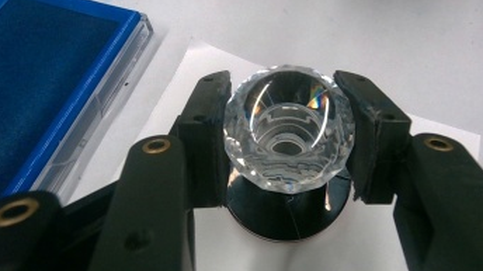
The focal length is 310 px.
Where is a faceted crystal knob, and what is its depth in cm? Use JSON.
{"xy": [288, 122], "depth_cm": 9.0}
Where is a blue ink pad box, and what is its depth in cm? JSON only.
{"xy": [59, 44], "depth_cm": 15.0}
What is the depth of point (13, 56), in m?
0.147
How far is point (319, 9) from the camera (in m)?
0.177
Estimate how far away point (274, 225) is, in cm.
11.0
